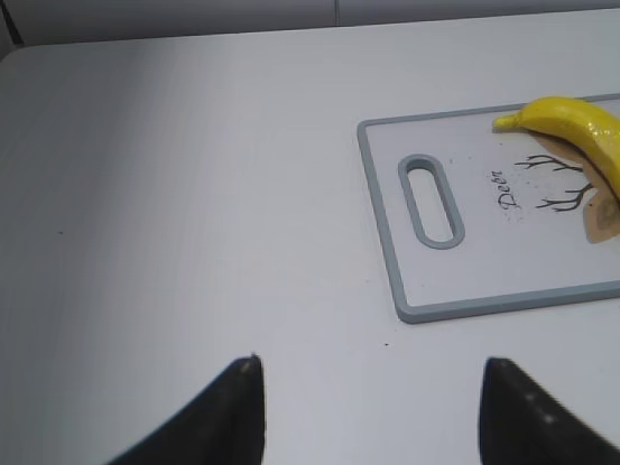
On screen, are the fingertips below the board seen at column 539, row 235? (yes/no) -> yes
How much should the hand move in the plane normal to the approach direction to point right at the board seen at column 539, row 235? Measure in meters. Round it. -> 0.14 m to the right, then 0.07 m down
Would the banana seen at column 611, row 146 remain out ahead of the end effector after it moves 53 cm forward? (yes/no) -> no
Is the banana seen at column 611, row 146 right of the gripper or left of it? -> right
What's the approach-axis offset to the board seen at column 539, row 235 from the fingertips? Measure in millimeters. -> 312 mm
